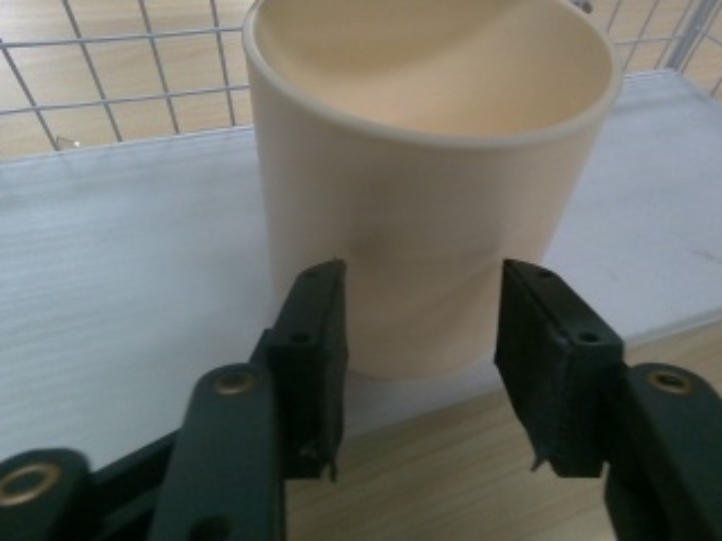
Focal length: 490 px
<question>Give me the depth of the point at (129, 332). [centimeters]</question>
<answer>16.0 centimeters</answer>
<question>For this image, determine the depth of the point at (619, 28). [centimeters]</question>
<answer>35.4 centimeters</answer>
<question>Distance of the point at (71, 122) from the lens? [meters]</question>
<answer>0.248 meters</answer>
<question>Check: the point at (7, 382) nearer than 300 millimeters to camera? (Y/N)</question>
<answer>Y</answer>
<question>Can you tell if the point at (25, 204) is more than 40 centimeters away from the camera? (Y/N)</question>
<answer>N</answer>
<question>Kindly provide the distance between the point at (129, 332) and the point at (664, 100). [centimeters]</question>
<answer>29.5 centimeters</answer>
